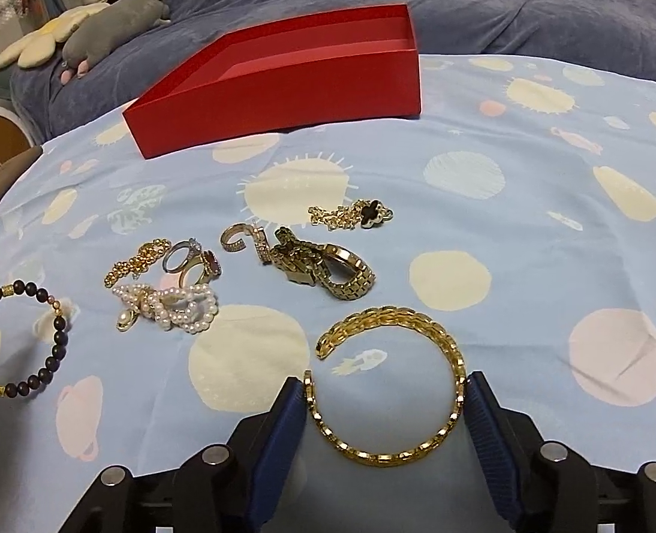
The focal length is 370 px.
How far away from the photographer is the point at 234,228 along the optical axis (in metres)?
0.20

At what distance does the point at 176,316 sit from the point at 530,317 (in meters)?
0.15

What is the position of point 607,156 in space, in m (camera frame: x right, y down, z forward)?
(0.182, -0.078, 0.186)

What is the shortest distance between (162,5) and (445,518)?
5.084 feet

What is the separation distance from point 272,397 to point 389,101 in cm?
20.2

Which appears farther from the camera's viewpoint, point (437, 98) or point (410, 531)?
point (437, 98)

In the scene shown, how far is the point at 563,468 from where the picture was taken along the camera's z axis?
6.0cm

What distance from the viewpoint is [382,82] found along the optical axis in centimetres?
22.3

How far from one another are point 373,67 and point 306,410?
0.21 meters

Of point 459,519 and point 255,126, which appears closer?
point 459,519

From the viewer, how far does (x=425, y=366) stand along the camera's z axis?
0.13 meters

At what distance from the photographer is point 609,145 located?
19.5 centimetres

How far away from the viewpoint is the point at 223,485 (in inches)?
2.80

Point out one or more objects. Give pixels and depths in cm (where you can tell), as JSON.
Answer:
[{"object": "gold chain", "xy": [132, 263]}, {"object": "gold watch", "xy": [327, 266], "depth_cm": 15.8}, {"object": "pearl bow", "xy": [171, 308], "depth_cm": 15.7}, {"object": "gold cuff bangle", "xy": [390, 386]}]

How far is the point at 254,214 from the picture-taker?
201 mm

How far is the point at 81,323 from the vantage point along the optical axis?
17.6cm

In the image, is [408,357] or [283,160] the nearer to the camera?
[408,357]

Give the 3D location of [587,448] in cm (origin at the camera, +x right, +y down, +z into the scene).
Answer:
(8.5, 6.1, 8.9)
